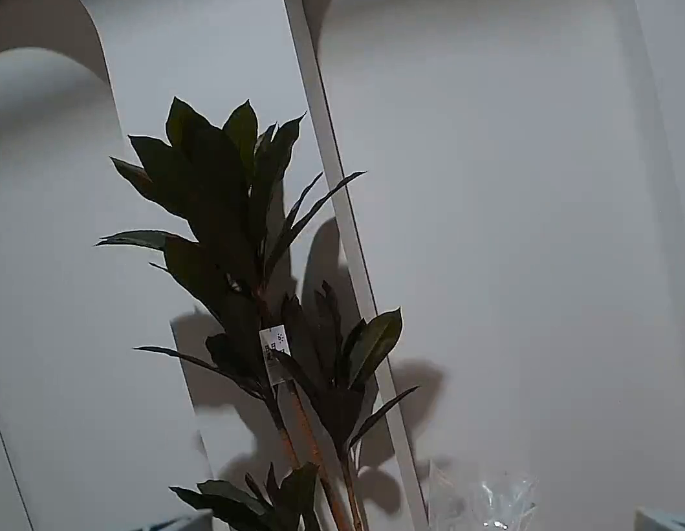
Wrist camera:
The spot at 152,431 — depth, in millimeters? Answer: 1865
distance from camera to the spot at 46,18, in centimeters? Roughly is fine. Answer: 190
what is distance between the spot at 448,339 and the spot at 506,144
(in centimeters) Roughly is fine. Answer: 54
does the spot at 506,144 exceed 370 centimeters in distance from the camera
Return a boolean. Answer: false
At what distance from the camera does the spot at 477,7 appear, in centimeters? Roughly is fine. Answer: 165
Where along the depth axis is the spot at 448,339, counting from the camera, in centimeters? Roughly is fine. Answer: 169
